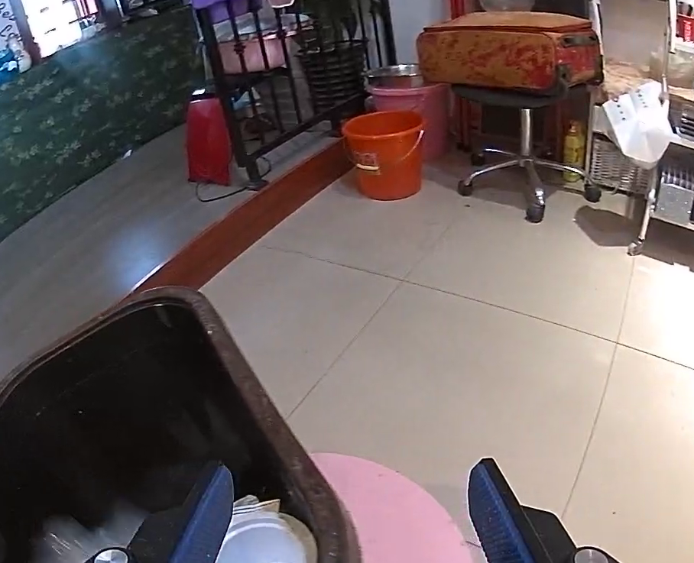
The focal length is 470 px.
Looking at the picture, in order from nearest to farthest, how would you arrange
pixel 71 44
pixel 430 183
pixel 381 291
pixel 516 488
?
pixel 516 488
pixel 381 291
pixel 430 183
pixel 71 44

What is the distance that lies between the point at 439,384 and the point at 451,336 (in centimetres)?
14.6

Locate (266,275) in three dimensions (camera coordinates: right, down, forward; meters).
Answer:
(-0.237, -0.021, 1.381)

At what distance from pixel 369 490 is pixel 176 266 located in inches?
40.77

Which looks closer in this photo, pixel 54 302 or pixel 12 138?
pixel 54 302

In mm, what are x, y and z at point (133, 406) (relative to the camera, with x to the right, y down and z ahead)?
(-177, 98, 349)

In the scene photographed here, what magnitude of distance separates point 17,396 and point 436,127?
1.745 m

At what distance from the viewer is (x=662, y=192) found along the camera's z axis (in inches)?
41.49

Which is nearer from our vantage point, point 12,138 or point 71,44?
point 12,138

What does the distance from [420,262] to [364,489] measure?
2.900ft

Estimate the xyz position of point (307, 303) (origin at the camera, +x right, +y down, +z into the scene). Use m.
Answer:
(-0.103, 0.057, 1.234)

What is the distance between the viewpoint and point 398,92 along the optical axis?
166.4 centimetres

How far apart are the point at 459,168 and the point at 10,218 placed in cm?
209.9

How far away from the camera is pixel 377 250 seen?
1379mm

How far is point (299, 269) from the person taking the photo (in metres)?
1.375

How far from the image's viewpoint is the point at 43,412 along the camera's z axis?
0.990ft

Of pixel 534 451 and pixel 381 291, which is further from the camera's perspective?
pixel 381 291

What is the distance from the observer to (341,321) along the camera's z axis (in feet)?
3.787

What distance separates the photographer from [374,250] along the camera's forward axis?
138.9 cm

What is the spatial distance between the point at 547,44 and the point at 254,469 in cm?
120.2

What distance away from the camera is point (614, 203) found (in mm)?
1434

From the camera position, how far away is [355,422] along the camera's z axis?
0.902 meters

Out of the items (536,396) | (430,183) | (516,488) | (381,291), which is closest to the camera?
(516,488)
